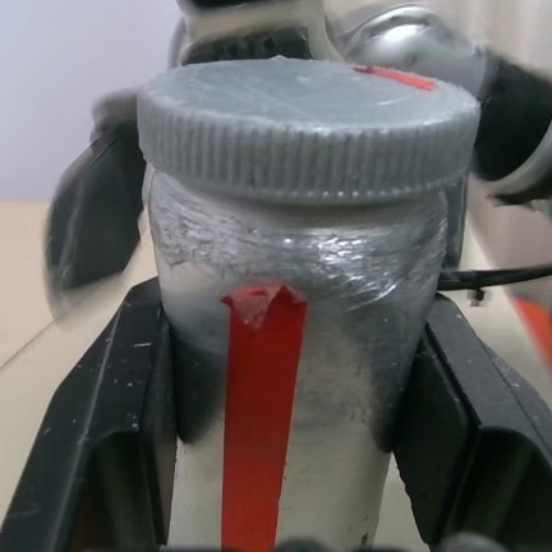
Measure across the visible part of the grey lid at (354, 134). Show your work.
Real span ≈ 4.2 cm
Edge pixels: (138, 123), (473, 140)
Apparent span = sqrt((473 - 138)^2 + (140 - 123)^2) = 335 px
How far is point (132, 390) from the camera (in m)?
0.063
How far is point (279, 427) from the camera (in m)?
0.070
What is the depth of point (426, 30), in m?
0.229
